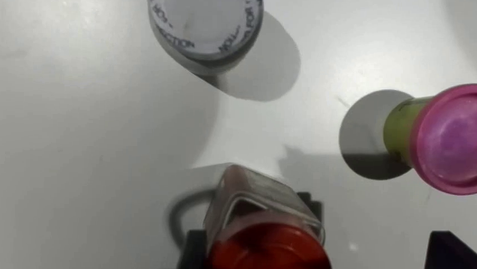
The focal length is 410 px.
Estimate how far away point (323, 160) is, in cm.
24.3
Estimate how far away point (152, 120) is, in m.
0.23
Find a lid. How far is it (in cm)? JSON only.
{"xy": [467, 131], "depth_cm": 19.1}
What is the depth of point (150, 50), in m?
0.22
